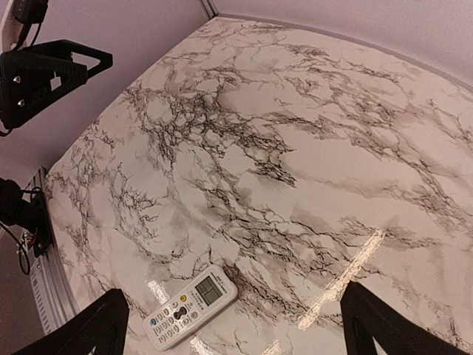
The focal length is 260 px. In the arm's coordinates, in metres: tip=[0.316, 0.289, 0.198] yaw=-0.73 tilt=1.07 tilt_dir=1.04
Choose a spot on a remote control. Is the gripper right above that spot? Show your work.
Remote control: pixel (211, 291)
Going straight down, the gripper lands at: (293, 311)
Gap right in the image ≈ -0.088 m
Gap up in the image ≈ 0.028 m
Image right, in the arm's axes = (cos(yaw), sin(yaw)) = (cos(-0.73), sin(-0.73)) = (0.745, -0.667)
Image up, in the arm's axes = (-sin(yaw), cos(yaw)) = (0.667, 0.745)
Move = gap right × image right + gap up × image up = -0.088 × (0.745, -0.667) + 0.028 × (0.667, 0.745) = (-0.047, 0.080) m
New position = tip + move = (0.316, 0.289) + (-0.047, 0.080) = (0.269, 0.369) m
Length of the move = √((-0.047)² + 0.080²) = 0.093 m
Lined up (within 0.02 m)? 0.093 ≥ 0.02, so no
